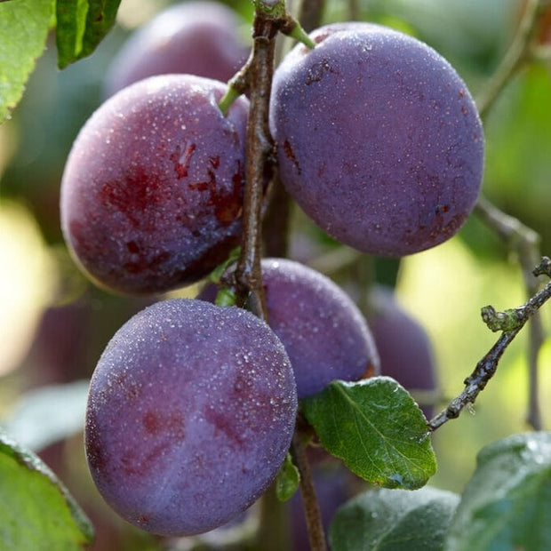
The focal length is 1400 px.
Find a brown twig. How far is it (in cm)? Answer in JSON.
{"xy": [257, 164], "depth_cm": 31.9}
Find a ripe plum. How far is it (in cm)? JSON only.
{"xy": [188, 416], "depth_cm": 29.0}
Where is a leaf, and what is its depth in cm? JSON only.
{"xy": [373, 432], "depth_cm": 31.5}
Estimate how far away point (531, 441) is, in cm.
28.7
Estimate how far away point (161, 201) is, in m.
0.327
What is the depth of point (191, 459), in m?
0.290
